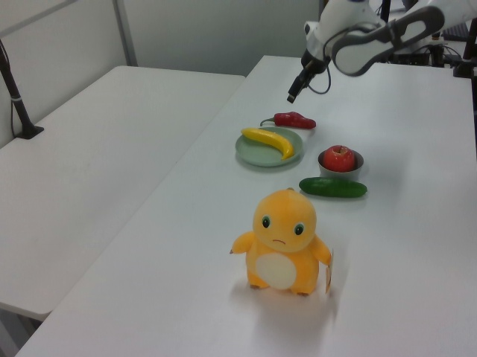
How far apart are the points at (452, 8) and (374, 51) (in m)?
0.171
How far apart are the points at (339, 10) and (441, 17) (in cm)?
24.0
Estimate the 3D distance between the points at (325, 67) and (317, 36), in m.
0.101
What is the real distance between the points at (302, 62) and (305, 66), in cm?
1.6
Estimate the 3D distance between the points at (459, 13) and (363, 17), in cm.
22.4
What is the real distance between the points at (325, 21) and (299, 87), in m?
0.192
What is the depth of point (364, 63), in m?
1.039
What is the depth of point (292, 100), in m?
1.304
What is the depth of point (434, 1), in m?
0.926
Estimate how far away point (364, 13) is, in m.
1.076
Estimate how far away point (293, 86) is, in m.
1.253
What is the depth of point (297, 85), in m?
1.249
